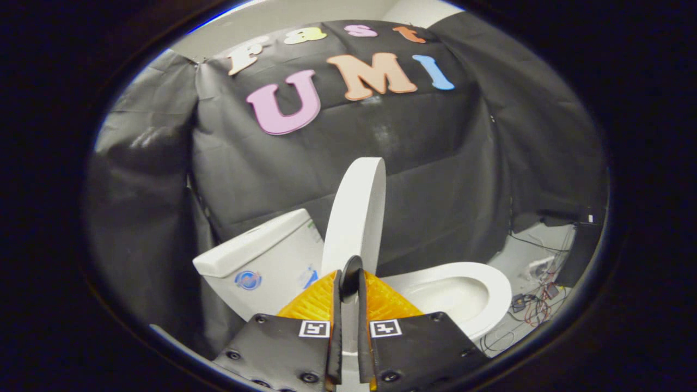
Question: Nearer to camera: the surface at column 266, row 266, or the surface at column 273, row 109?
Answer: The surface at column 266, row 266

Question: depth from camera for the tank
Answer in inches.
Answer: 11 inches

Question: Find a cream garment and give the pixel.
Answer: I can't spot any cream garment.

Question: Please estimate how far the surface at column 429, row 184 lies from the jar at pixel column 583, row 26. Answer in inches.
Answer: There isn't a jar in this view.

